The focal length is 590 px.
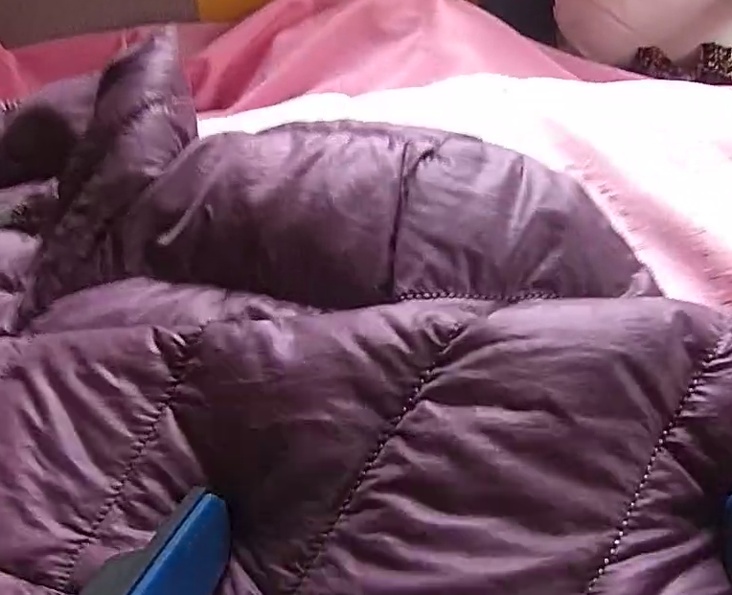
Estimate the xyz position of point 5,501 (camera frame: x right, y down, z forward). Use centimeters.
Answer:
(-8.4, 4.3, 11.0)

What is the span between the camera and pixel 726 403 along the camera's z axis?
0.089 meters

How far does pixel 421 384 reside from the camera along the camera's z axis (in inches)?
4.05

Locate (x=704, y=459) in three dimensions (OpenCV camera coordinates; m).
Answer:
(0.058, 0.028, 0.088)

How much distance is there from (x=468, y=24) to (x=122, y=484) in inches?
23.69

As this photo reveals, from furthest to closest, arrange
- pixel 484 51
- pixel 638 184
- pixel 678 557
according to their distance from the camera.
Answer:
pixel 484 51
pixel 638 184
pixel 678 557

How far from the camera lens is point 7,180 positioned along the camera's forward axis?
0.211 m

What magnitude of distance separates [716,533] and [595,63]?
628mm

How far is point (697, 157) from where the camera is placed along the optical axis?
0.193 metres

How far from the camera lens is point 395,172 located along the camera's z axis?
0.476 ft

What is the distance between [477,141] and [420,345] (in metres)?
0.075

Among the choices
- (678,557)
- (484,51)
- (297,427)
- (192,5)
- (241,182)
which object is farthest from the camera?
(192,5)

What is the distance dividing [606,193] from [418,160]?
7.7cm

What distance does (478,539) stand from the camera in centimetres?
8.9

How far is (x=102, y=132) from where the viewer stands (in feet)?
0.537

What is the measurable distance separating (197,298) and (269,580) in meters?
0.069

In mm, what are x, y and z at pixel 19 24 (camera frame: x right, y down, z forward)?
(-508, -385, 671)

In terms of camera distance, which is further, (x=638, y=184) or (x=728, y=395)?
(x=638, y=184)

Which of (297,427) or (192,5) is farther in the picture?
(192,5)

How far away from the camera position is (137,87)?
0.167 meters

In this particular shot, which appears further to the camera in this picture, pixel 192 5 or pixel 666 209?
pixel 192 5

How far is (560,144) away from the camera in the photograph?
0.673ft

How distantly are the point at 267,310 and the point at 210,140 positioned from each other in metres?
0.063
